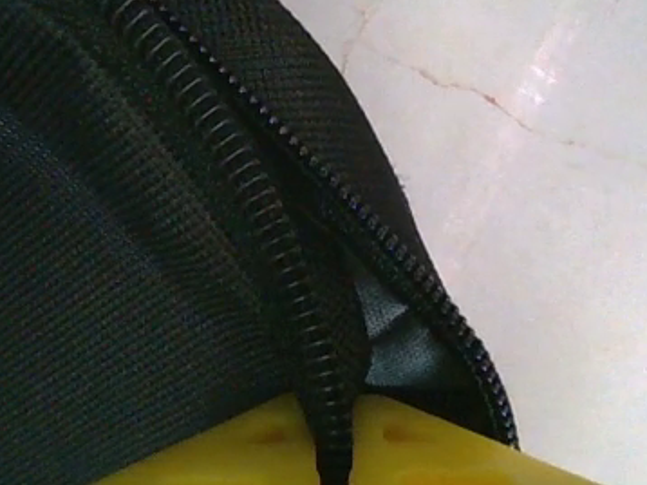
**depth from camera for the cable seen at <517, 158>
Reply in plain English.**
I can't find the cable in this picture.

**Point to the zipper.**
<199, 125>

